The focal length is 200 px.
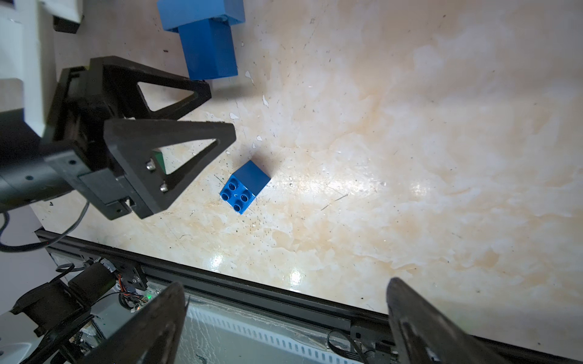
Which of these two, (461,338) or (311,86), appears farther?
(311,86)

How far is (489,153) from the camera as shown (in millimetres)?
157

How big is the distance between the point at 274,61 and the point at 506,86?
0.565ft

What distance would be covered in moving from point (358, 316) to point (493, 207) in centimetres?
20.8

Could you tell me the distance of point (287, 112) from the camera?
19.8cm

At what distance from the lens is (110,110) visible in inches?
5.52

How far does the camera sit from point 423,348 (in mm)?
73

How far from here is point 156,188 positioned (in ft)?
0.464

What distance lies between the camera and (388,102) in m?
0.167

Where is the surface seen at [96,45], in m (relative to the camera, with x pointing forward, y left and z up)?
(0.247, 0.229, 0.146)

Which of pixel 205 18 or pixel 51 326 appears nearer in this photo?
pixel 205 18

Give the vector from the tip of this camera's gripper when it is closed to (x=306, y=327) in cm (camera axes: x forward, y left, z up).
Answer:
(21.2, -3.2, -16.3)

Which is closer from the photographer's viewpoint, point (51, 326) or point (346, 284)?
point (346, 284)

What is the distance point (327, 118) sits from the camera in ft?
0.616

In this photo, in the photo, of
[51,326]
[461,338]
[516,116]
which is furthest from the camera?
[51,326]

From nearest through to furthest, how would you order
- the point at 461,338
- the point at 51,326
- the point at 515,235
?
1. the point at 461,338
2. the point at 515,235
3. the point at 51,326

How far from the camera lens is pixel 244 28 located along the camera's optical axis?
0.183 meters

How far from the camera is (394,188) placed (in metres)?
0.190

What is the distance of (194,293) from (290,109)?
37.2 centimetres

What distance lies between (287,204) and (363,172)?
0.302ft

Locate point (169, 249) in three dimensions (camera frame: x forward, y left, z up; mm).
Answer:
(362, 205, -124)

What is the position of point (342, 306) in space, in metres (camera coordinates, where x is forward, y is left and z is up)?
(0.275, -0.077, -0.165)

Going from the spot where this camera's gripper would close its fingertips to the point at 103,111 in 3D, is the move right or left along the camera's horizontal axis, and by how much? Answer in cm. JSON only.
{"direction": "left", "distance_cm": 12.2}

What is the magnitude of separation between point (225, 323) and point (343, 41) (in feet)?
1.471

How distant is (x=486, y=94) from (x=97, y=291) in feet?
2.101

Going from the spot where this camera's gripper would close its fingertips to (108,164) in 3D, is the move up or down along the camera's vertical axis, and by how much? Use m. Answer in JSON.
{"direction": "up", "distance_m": 0.056}

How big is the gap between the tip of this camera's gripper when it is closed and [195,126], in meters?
0.115
